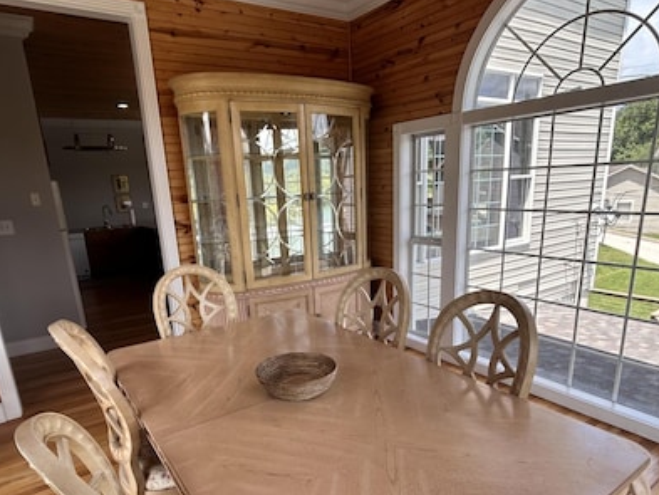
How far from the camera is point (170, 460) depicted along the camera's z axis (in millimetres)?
1022

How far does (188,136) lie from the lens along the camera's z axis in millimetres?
3005

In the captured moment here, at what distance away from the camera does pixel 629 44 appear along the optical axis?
7.83 feet

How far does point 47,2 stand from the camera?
2.67 meters

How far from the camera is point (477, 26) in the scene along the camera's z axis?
2871mm

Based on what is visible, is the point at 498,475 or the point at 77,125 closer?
the point at 498,475

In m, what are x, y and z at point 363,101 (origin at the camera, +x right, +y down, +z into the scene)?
(0.24, -1.04, 3.40)

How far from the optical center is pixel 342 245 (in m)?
3.45

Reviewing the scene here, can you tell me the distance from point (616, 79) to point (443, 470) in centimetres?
233

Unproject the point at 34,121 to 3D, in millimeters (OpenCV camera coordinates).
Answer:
(-2507, -1027, 3778)

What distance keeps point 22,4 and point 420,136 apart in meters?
2.65

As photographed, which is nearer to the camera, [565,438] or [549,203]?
[565,438]

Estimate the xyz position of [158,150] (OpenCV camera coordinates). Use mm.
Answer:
(-1150, -620, 2979)

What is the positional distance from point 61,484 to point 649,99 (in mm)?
2854

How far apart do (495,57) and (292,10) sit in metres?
1.56

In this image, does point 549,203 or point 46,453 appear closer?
point 46,453

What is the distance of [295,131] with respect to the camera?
10.3 feet

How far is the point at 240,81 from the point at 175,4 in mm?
740

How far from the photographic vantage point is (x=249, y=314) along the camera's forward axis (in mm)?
2970

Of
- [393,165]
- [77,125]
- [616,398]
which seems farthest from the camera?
[77,125]

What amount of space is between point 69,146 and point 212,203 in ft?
19.6

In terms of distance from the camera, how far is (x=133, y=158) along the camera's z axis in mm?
8366

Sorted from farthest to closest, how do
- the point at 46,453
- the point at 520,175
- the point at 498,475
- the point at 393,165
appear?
the point at 393,165, the point at 520,175, the point at 498,475, the point at 46,453
